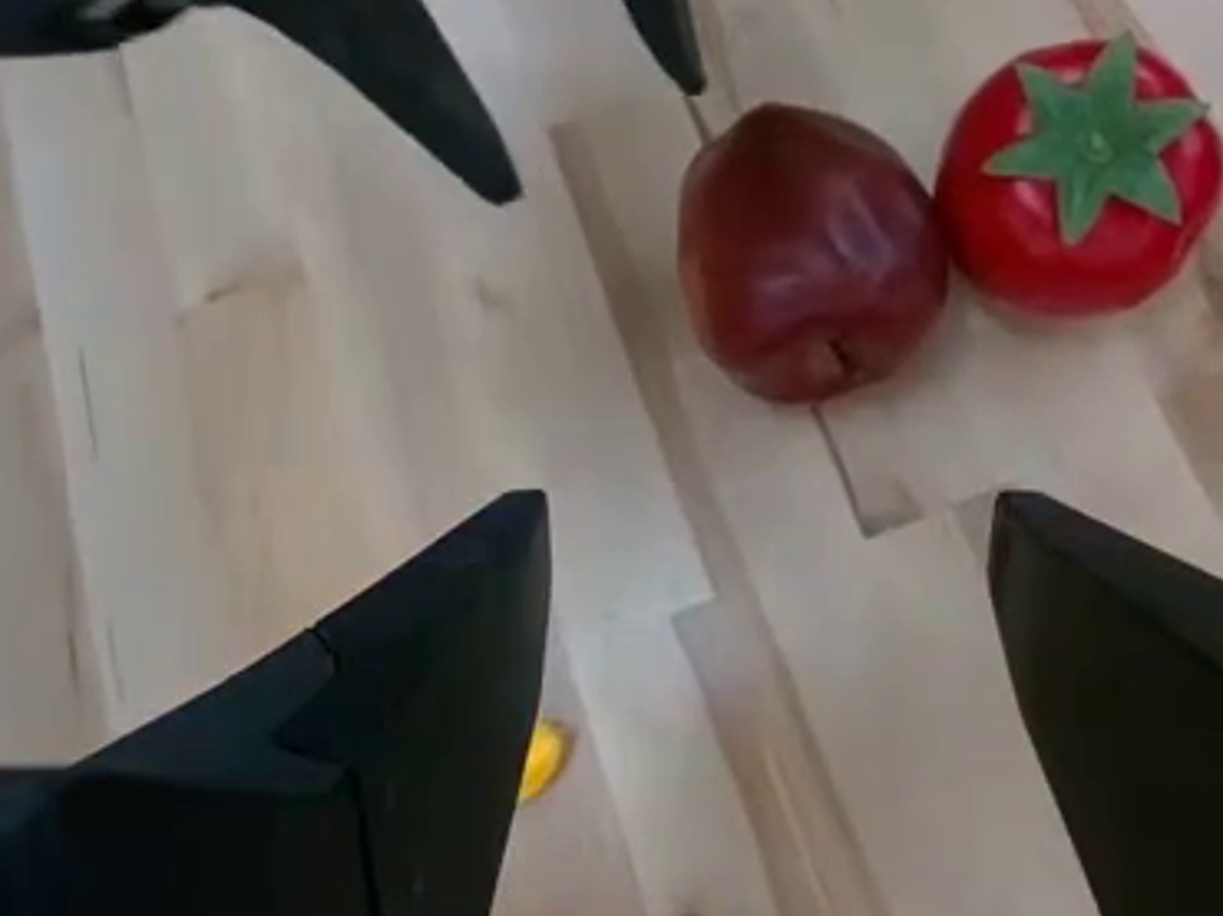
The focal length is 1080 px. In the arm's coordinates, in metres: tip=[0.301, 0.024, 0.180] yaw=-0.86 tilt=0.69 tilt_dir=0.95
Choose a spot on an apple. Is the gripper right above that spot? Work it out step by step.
Apple: at (814, 262)
Where the gripper would land: (871, 649)
Error right in the picture ≈ -0.007 m
Error up in the picture ≈ 0.084 m
Picture right, in the arm's axes = (cos(yaw), sin(yaw)) = (cos(-0.86), sin(-0.86)) = (0.652, -0.758)
Picture up, in the arm's axes = (-sin(yaw), cos(yaw)) = (0.758, 0.652)
Move = error right · picture right + error up · picture up = -0.007 · (0.652, -0.758) + 0.084 · (0.758, 0.652) = (0.059, 0.060) m
Goal = tip + move = (0.301, 0.024) + (0.059, 0.060) = (0.360, 0.084) m
Distance to move = √(0.059² + 0.060²) = 0.084 m
Lined up (within 0.02 m)? 0.084 ≥ 0.02, so no
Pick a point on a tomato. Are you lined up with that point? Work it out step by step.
Tomato: at (1079, 186)
Where the gripper would land: (871, 649)
Error right in the picture ≈ 0.054 m
Error up in the picture ≈ 0.098 m
Picture right, in the arm's axes = (cos(yaw), sin(yaw)) = (cos(-0.86), sin(-0.86)) = (0.652, -0.758)
Picture up, in the arm's axes = (-sin(yaw), cos(yaw)) = (0.758, 0.652)
Move = error right · picture right + error up · picture up = 0.054 · (0.652, -0.758) + 0.098 · (0.758, 0.652) = (0.109, 0.023) m
Goal = tip + move = (0.301, 0.024) + (0.109, 0.023) = (0.410, 0.047) m
Distance to move = √(0.109² + 0.023²) = 0.111 m
Lined up (within 0.02 m)? 0.111 ≥ 0.02, so no
